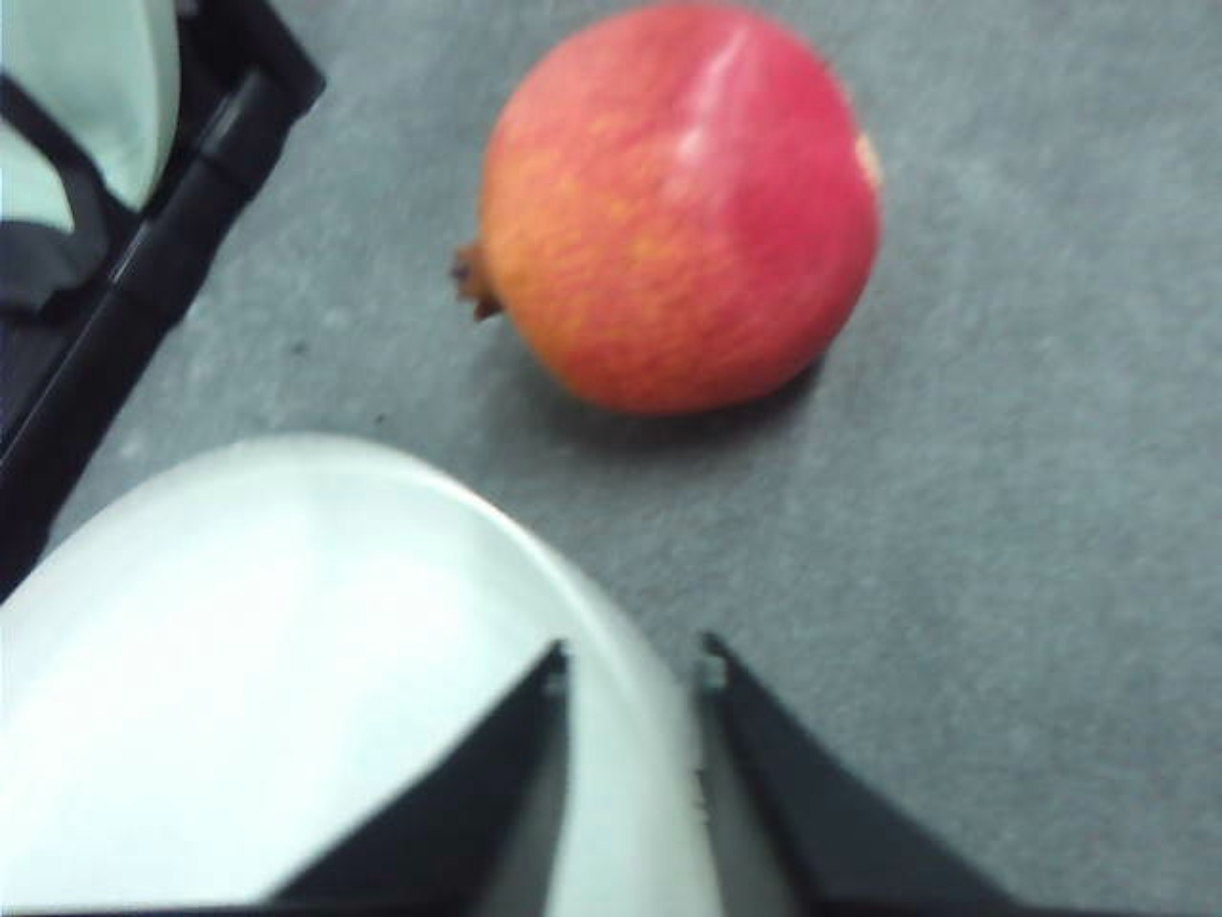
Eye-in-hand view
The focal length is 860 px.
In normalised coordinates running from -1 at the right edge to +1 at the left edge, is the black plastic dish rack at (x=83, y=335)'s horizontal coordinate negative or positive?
positive
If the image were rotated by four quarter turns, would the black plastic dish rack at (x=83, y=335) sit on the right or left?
left
